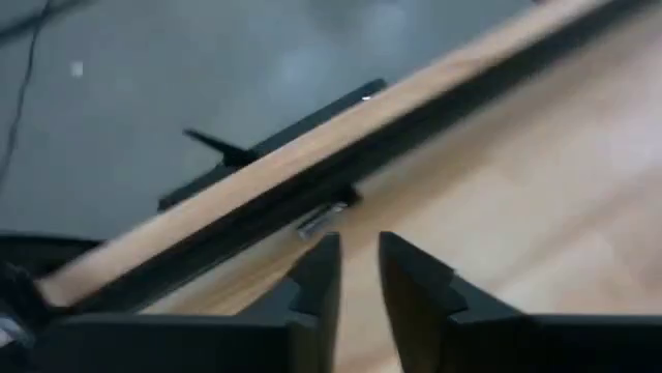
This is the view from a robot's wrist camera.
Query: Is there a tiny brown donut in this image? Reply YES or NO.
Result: NO
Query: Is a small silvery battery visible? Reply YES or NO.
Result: YES
